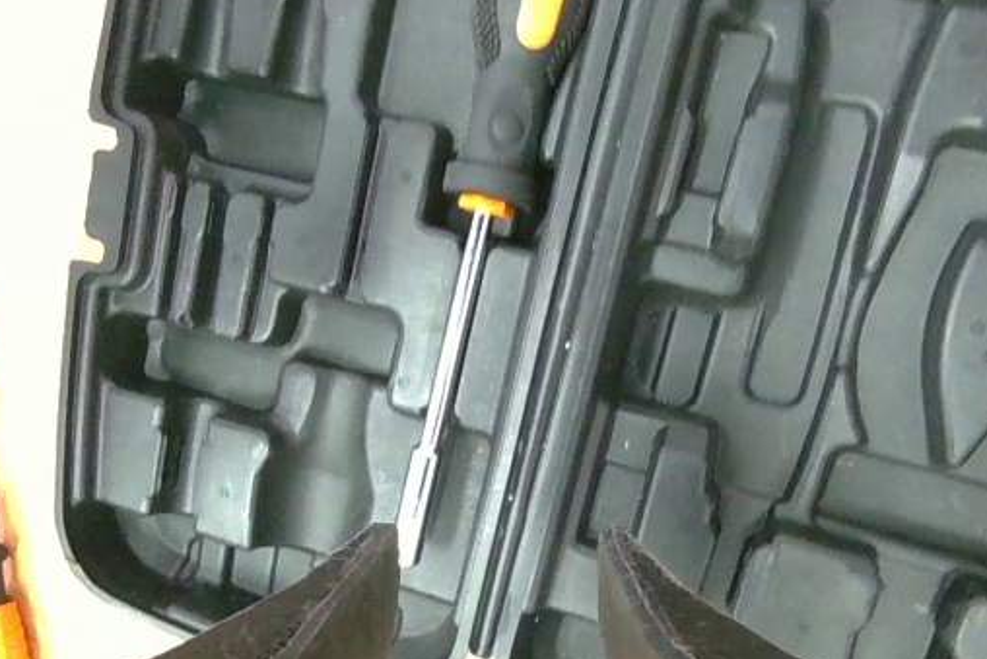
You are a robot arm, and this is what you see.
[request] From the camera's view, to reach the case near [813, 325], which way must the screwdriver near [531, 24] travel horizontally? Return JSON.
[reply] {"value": "right"}
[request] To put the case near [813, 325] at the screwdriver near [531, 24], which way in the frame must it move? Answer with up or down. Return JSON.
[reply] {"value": "up"}
